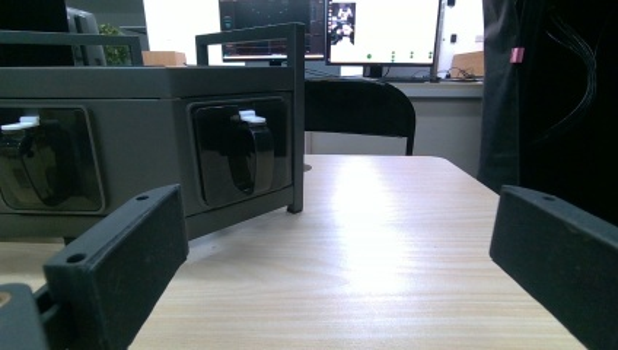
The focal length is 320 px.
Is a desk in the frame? Yes
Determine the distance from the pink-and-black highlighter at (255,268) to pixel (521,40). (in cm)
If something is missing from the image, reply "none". none
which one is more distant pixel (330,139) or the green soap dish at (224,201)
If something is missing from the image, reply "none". none
